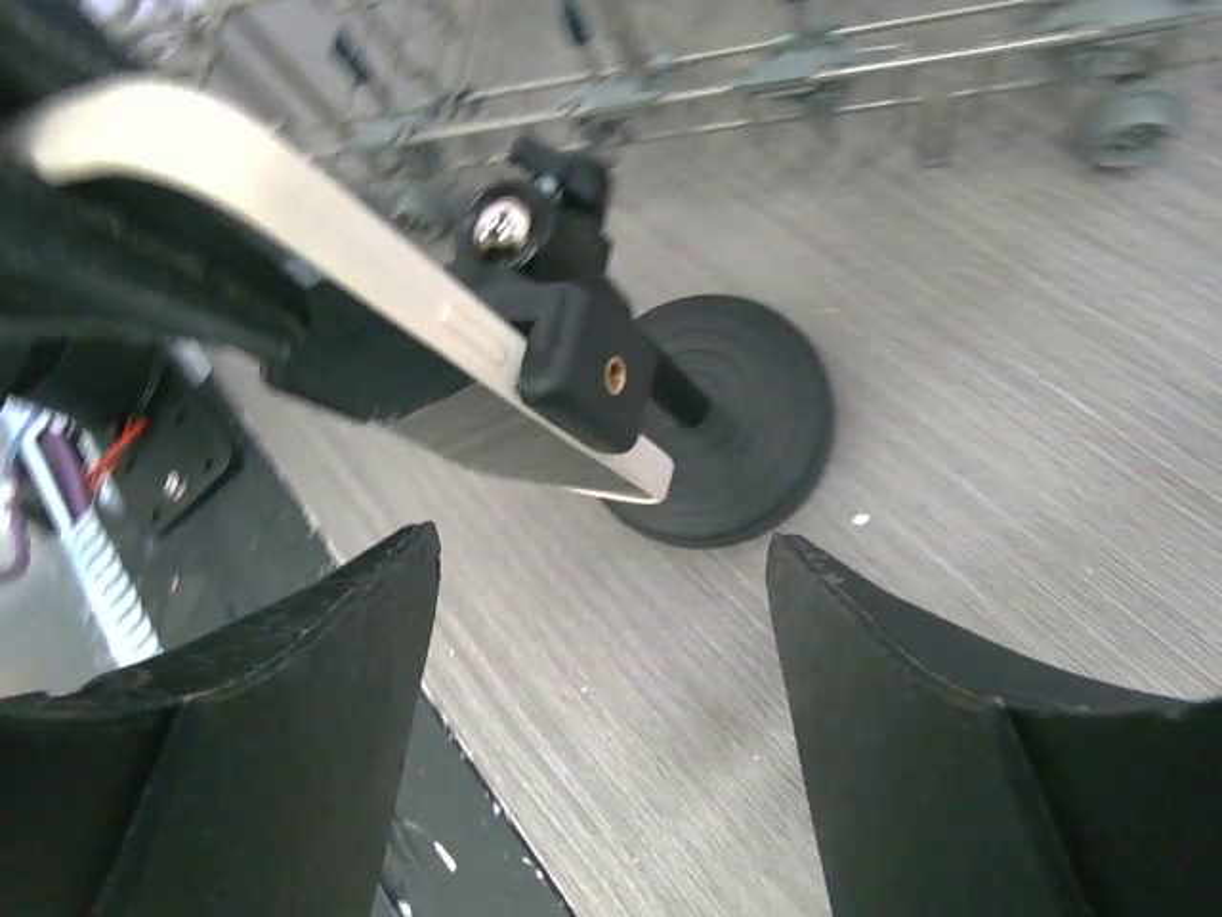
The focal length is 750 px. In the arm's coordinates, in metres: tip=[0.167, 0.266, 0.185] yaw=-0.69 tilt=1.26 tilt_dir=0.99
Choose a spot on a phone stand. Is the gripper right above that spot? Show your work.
Phone stand: pixel (736, 402)
Spot straight below the gripper: (737, 649)
Error right in the image ≈ 0.008 m
Error up in the image ≈ 0.099 m
Image right, in the arm's axes = (cos(yaw), sin(yaw)) = (cos(-0.69), sin(-0.69)) = (0.771, -0.637)
Image up, in the arm's axes = (-sin(yaw), cos(yaw)) = (0.637, 0.771)
Move = error right × image right + error up × image up = 0.008 × (0.771, -0.637) + 0.099 × (0.637, 0.771) = (0.069, 0.071) m
Target = tip + move = (0.167, 0.266) + (0.069, 0.071) = (0.236, 0.337) m
Length of the move = √(0.069² + 0.071²) = 0.099 m
Lined up (within 0.02 m)? 0.099 ≥ 0.02, so no
